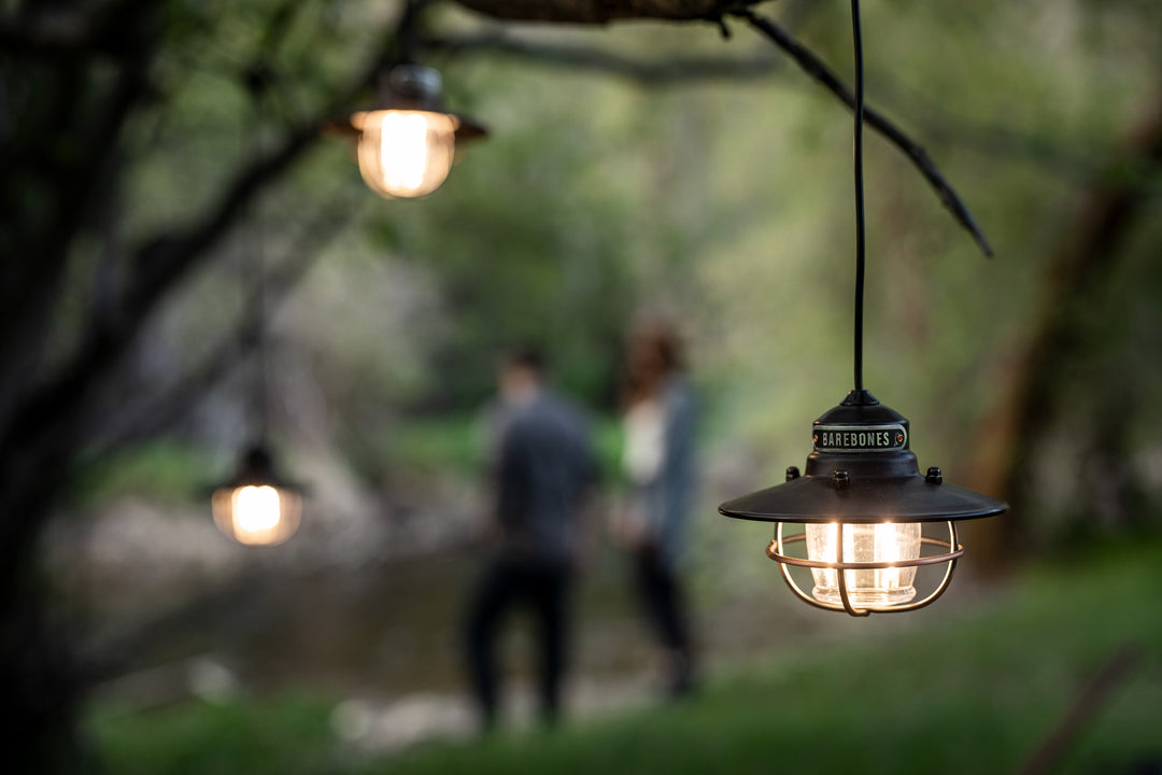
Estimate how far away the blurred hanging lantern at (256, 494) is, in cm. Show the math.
Edges: (256, 443), (256, 545)
Physical size ≈ 31.2 cm
Size in pixels = 545 - 443 = 102 px
Focal length ≈ 1120 px
Distance from the camera = focal length · physical size / size in pixels = 1120 · 31.2 / 102 = 342.6 cm
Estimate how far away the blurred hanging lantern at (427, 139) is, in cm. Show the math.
Edges: (441, 83), (359, 169)
Physical size ≈ 25.8 cm
Size in pixels = √((441 - 359)² + (169 - 83)²) = 119 px
Distance from the camera = focal length · physical size / size in pixels = 1120 · 25.8 / 119 = 242.8 cm
